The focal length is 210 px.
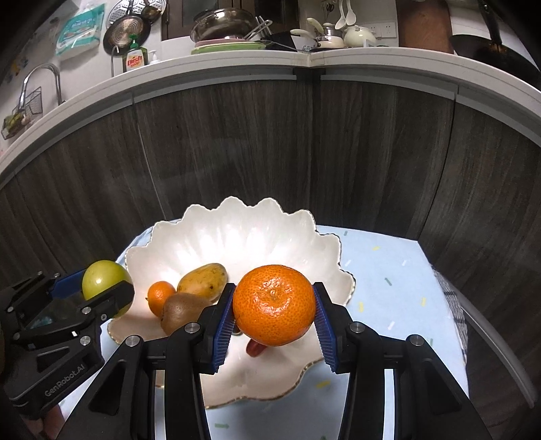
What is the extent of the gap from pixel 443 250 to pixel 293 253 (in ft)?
0.941

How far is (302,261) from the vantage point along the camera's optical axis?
0.272m

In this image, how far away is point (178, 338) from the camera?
6.5 centimetres

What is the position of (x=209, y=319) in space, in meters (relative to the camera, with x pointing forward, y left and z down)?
(0.081, 0.027, 0.036)

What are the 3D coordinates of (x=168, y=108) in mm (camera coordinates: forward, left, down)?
(342, 220, -266)

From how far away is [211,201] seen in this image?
0.521 meters

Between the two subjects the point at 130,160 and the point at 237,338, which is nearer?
the point at 237,338

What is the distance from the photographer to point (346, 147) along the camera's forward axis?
443 millimetres

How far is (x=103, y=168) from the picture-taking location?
0.333 meters

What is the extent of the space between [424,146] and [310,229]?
25.4 centimetres

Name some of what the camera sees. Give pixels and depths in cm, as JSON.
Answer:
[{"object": "kiwi", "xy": [183, 311], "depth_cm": 18.0}, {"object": "small orange", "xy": [161, 296], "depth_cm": 20.7}, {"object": "mango", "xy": [203, 281], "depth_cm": 23.4}]

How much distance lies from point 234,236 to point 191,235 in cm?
6.8

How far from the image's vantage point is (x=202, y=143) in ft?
1.397

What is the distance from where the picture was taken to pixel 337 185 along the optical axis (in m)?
0.523

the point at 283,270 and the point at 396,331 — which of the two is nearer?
the point at 283,270

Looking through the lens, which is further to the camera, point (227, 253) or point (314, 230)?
point (227, 253)

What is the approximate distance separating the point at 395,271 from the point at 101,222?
2.065 feet

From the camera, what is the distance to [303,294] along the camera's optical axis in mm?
96
